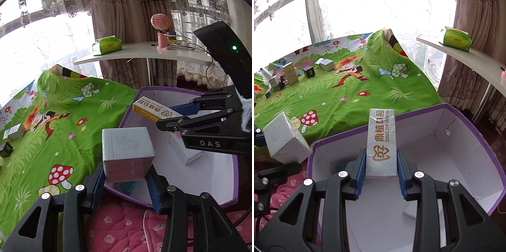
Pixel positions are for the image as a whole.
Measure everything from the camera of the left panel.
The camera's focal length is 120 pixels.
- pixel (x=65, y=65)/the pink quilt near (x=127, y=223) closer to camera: The pink quilt near (x=127, y=223)
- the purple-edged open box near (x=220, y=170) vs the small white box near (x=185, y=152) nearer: The purple-edged open box
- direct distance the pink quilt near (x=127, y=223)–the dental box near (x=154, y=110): 20.2cm
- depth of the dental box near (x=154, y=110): 17.7cm
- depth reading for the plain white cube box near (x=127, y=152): 8.6cm
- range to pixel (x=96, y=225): 16.6cm
